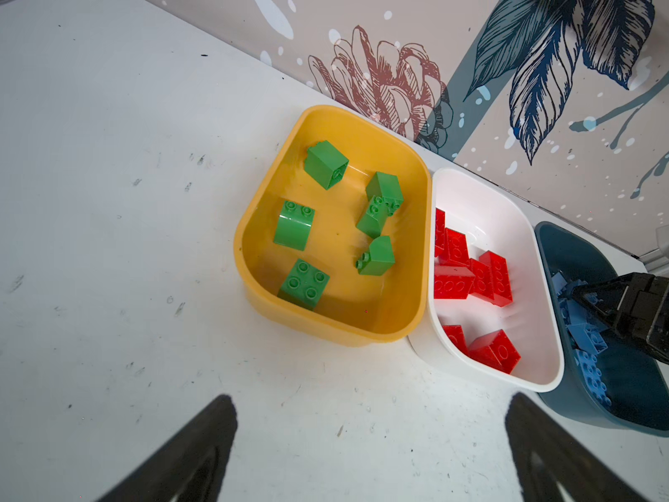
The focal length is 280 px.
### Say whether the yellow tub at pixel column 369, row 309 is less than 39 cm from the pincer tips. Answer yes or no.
Yes

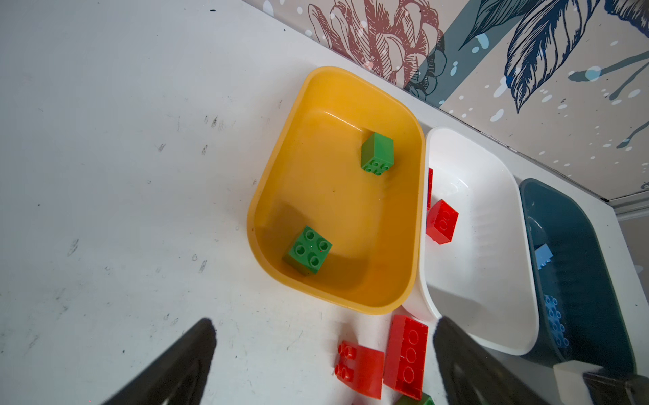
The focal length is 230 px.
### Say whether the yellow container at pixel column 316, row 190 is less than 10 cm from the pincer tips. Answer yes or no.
No

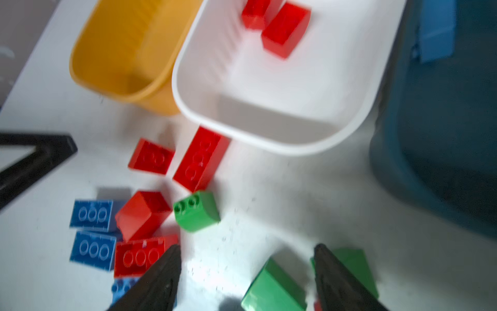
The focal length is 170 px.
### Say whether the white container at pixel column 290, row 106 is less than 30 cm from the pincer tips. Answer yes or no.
Yes

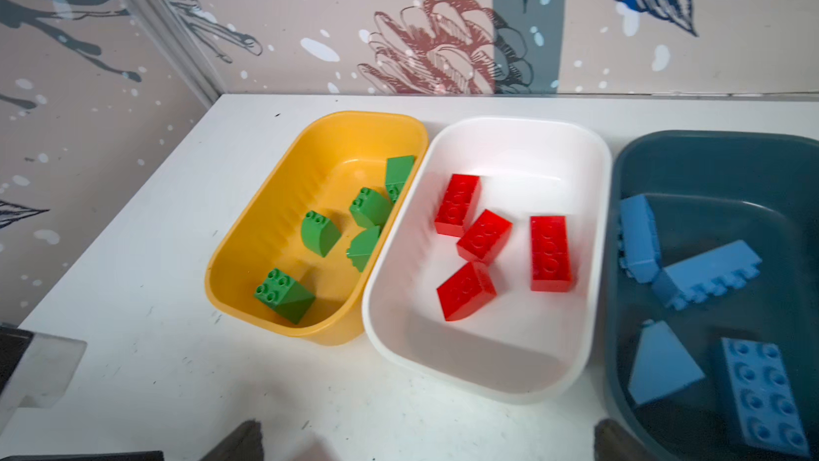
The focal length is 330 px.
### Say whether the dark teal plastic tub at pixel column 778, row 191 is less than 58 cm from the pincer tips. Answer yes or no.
Yes

